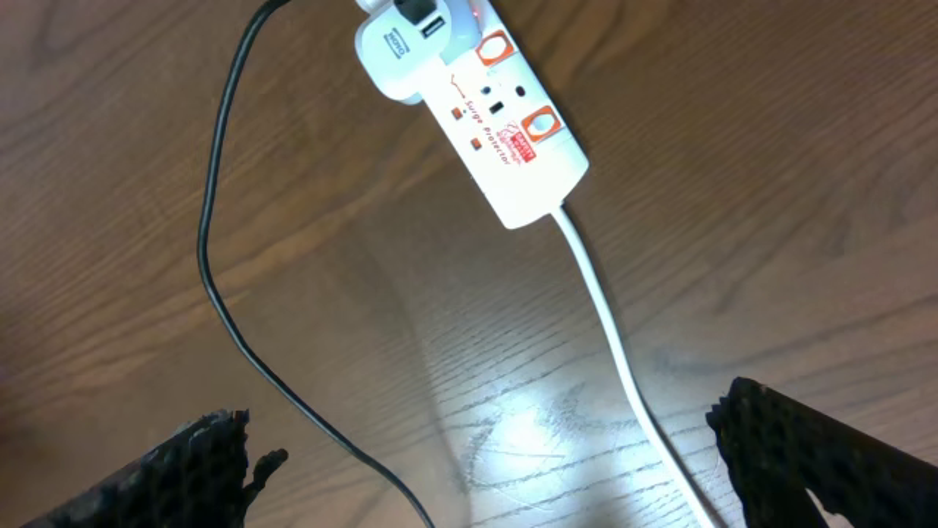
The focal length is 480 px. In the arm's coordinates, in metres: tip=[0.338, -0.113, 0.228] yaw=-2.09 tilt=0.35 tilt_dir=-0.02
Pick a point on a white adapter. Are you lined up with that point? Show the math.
White adapter: at (441, 57)
Spot straight below the gripper: (527, 271)
Error right in the picture ≈ -0.046 m
Error up in the picture ≈ 0.127 m
Picture right, in the arm's axes = (cos(yaw), sin(yaw)) = (cos(-2.09), sin(-2.09)) = (-0.496, -0.868)
Picture up, in the arm's axes = (-sin(yaw), cos(yaw)) = (0.868, -0.496)
Move = error right × picture right + error up × picture up = -0.046 × (-0.496, -0.868) + 0.127 × (0.868, -0.496) = (0.133, -0.023) m
Target = tip + move = (0.338, -0.113) + (0.133, -0.023) = (0.471, -0.136) m
Length of the move = √(0.133² + (-0.023)²) = 0.135 m
Lined up (within 0.02 m)? 0.135 ≥ 0.02, so no
